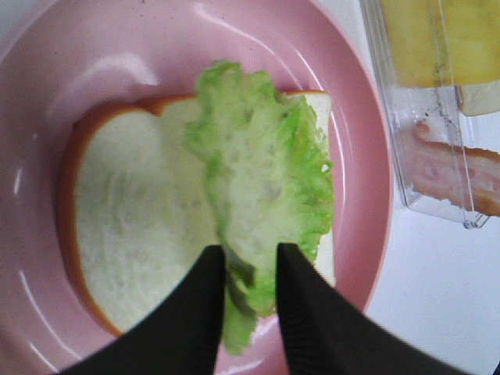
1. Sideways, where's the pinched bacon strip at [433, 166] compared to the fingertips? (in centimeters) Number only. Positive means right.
+12.7
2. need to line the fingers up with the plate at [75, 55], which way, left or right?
left
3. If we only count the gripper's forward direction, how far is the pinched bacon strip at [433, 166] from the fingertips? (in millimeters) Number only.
143
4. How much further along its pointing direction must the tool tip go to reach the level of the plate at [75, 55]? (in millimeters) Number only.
46
